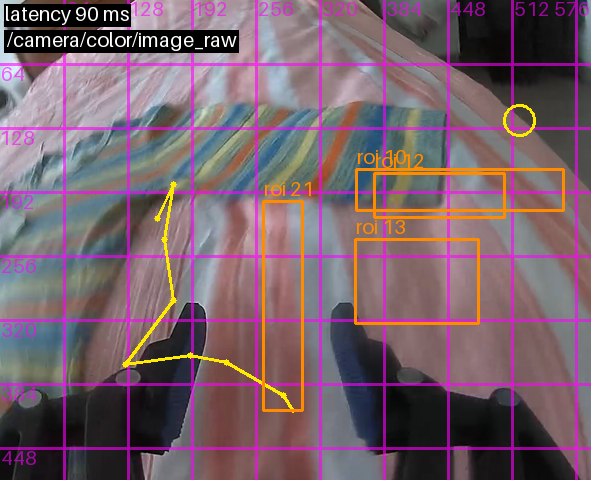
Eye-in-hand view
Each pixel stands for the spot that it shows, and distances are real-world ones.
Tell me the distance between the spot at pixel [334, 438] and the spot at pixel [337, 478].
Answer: 1.8 centimetres
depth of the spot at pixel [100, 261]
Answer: 23.4 centimetres
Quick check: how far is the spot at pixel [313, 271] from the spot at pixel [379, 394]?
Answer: 11.7 centimetres
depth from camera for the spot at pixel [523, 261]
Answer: 14.8 centimetres
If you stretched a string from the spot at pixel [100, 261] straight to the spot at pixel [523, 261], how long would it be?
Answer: 28.3 centimetres
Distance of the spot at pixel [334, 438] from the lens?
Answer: 12.7 centimetres
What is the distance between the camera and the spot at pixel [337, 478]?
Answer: 11.3 centimetres
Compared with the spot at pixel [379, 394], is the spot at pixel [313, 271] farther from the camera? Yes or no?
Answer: yes
